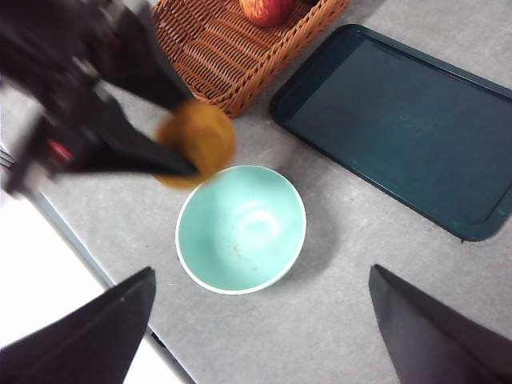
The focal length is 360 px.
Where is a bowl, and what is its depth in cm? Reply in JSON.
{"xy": [241, 229], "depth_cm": 37.7}
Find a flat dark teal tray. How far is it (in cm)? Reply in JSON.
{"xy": [400, 119], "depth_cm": 38.5}
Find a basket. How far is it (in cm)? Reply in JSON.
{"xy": [229, 53], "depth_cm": 47.1}
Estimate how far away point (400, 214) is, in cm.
34.8
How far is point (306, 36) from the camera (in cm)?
42.9
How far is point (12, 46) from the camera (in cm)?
16.3
